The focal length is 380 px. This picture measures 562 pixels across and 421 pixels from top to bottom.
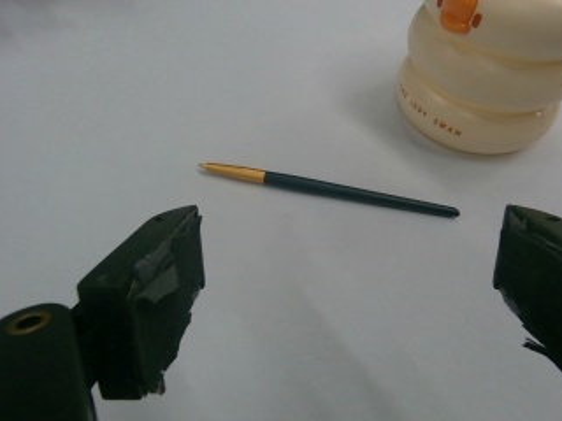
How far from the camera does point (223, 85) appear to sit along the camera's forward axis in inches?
10.91

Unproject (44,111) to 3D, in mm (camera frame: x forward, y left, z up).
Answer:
(265, 156, 66)

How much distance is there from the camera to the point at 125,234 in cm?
20.3

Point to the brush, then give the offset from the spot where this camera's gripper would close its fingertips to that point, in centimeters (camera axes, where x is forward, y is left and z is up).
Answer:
(329, 186), offset (10.0, -0.9, 2.2)

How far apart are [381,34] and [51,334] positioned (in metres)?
0.328

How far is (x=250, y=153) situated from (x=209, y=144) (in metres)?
0.026

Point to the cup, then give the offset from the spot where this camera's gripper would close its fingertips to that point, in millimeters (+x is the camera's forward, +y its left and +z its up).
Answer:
[503,74], offset (73, -95, 78)

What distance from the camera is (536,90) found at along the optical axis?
7.31 inches

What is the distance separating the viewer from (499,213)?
0.204m

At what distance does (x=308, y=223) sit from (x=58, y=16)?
29.8 centimetres

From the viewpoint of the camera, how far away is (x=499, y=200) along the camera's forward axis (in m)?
0.209

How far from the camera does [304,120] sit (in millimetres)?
253

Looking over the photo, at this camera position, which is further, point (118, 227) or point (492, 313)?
point (118, 227)

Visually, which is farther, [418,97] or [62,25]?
[62,25]

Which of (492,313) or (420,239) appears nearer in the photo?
(492,313)

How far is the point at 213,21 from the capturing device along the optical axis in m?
0.331

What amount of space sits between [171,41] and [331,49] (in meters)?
0.129

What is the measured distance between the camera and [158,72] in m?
0.288

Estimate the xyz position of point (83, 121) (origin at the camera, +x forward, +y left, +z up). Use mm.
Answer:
(258, 127, 58)
